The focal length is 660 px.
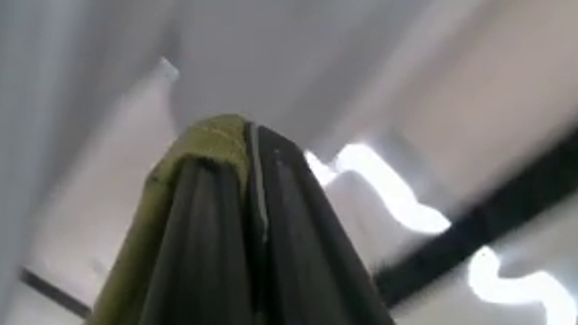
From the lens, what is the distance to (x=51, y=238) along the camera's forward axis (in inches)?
38.24

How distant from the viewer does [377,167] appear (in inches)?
53.75

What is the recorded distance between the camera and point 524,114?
47.75 inches

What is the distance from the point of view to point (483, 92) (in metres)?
1.208

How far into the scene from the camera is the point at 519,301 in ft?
4.592

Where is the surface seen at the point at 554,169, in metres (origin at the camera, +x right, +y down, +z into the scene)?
(0.161, 0.004, 0.437)

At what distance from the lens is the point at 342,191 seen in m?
1.316

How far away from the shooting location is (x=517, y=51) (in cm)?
114.1

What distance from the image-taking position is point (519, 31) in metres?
1.119

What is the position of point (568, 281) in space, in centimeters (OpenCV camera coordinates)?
(55.6, 24.2, 143.4)

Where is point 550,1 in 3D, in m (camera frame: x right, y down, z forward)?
(0.390, -0.247, 1.074)

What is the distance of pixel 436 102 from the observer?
1.244 metres
